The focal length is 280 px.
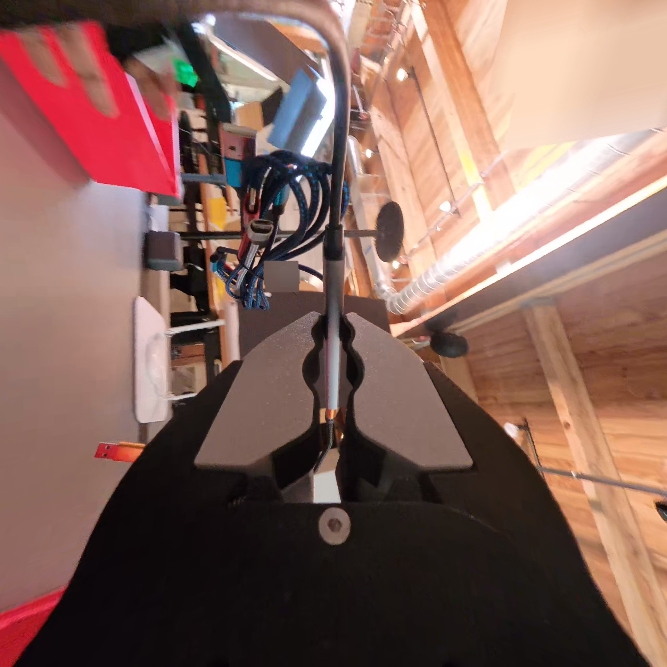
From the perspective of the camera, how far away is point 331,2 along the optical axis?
13.265ft

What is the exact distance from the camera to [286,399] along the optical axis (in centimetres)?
8.0

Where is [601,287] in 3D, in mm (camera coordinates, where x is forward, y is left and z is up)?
(2109, -2022, 347)

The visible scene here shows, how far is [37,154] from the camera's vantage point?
0.283 meters

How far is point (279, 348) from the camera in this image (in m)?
0.101

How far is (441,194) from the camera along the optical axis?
3.647 meters

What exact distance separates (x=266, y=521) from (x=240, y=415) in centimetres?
3.1

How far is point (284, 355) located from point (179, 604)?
6.5 cm

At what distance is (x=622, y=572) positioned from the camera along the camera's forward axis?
1954mm

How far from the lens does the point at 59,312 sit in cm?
29.6

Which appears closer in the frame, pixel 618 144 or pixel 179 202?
pixel 179 202

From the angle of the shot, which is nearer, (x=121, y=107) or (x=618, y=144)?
(x=121, y=107)

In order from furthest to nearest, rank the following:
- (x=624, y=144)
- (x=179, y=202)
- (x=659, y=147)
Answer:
(x=659, y=147)
(x=624, y=144)
(x=179, y=202)

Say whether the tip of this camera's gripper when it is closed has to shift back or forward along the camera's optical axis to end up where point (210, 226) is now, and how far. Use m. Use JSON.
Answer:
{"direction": "forward", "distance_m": 1.811}

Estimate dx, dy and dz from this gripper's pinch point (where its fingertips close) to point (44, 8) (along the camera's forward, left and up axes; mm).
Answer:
(-98, 48, 46)

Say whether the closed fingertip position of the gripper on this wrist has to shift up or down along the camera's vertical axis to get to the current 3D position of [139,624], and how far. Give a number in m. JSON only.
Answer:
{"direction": "down", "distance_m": 0.049}

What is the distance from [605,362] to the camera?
84.03 inches

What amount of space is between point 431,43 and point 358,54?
2.025 meters

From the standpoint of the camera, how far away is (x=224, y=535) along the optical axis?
0.159 feet

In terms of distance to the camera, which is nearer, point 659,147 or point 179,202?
point 179,202

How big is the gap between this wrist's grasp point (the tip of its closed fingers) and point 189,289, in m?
2.453

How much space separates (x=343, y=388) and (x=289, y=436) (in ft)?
1.966

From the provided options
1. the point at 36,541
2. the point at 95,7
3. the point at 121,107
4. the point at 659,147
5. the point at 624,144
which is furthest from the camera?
the point at 659,147

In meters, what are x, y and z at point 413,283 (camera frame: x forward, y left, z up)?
(3.053, -0.877, 0.548)

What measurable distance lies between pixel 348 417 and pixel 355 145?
533.5cm

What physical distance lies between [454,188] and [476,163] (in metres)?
0.791

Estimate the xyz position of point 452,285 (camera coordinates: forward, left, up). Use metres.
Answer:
(3.382, -1.434, 0.582)
